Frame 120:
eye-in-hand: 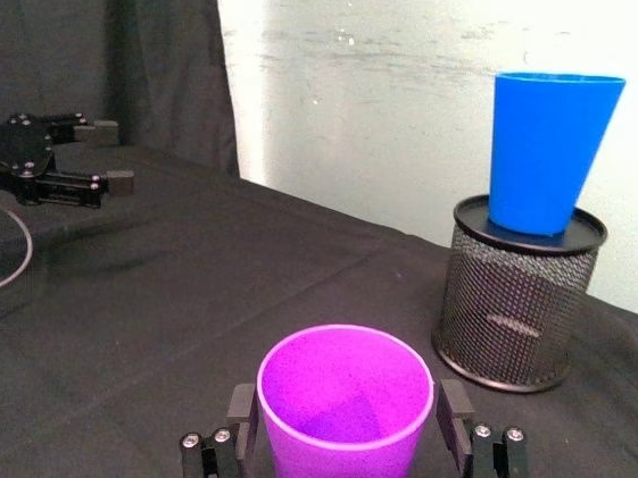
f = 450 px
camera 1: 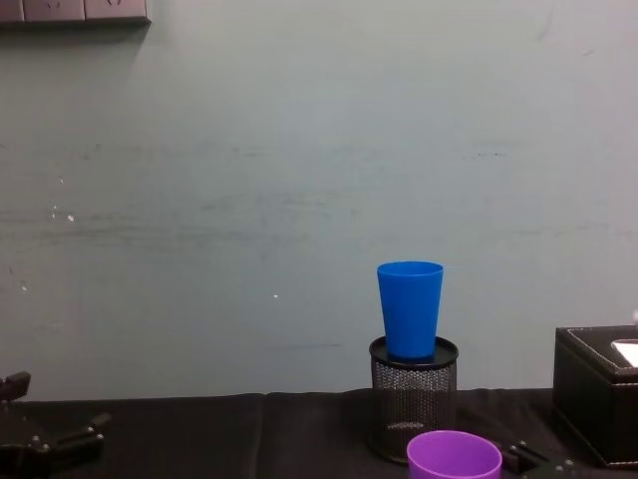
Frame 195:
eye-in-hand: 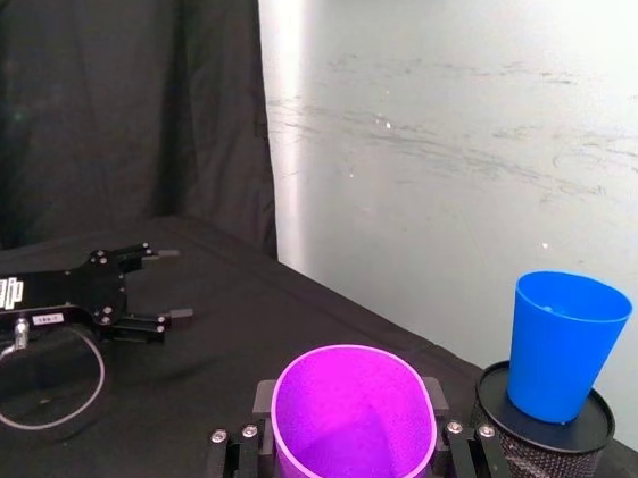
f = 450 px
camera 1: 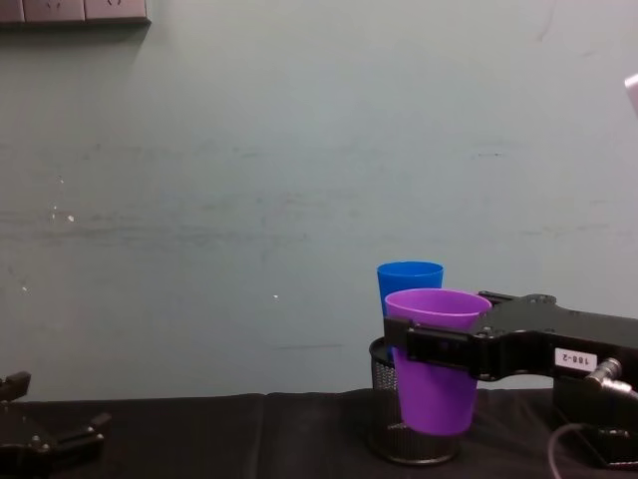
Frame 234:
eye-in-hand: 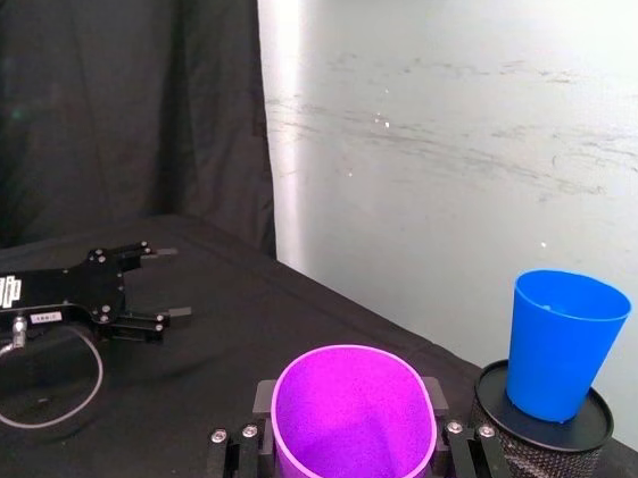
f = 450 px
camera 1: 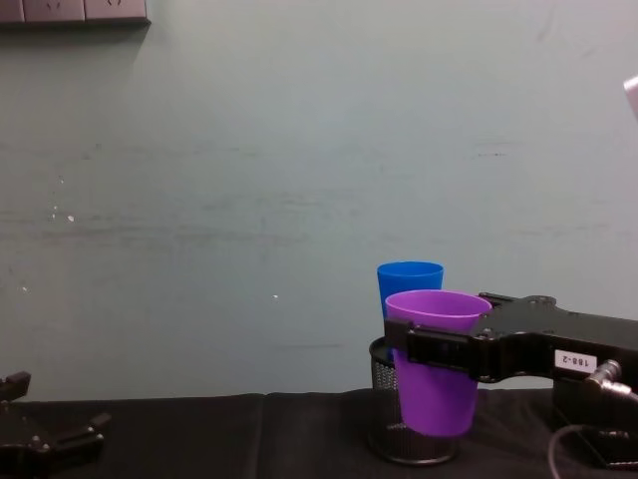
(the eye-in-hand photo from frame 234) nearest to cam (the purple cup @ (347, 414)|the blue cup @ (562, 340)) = The purple cup
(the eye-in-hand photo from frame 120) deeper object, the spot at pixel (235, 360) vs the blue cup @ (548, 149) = The spot at pixel (235, 360)
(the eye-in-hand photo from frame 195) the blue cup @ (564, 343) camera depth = 0.25 m
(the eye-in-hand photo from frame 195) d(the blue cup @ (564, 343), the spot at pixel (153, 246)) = 0.65 m
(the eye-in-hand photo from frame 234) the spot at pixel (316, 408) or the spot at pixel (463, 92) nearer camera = The spot at pixel (316, 408)
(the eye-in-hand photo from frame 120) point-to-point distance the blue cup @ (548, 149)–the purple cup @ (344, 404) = 0.16 m
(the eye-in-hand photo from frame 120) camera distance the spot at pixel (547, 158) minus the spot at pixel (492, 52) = -0.42 m
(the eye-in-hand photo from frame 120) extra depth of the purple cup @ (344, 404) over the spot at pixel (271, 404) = 0.03 m
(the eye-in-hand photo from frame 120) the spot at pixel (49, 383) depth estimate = 0.27 m
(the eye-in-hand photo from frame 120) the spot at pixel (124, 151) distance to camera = 0.79 m
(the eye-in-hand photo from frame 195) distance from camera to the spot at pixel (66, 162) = 0.76 m
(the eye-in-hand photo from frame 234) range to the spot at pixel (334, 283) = 1.07 m
